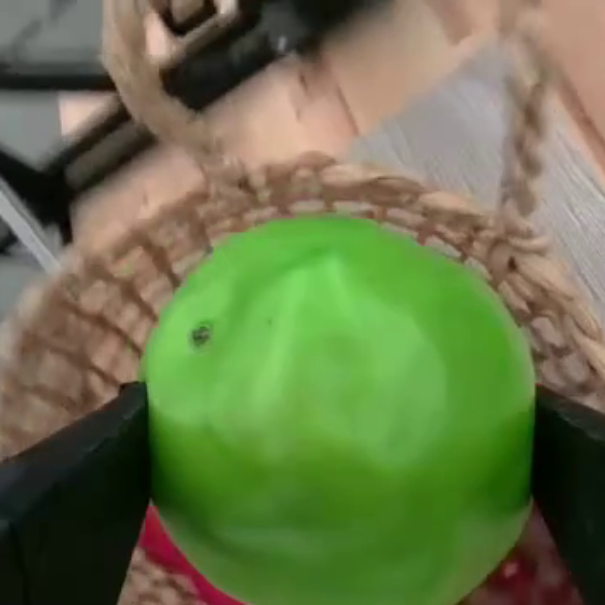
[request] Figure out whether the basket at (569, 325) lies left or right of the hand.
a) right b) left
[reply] a)
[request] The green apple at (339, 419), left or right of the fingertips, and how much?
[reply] 0.4 centimeters to the left
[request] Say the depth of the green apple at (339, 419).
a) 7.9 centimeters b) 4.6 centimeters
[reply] a)
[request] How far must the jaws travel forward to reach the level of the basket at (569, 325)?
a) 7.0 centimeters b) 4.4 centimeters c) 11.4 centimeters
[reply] a)
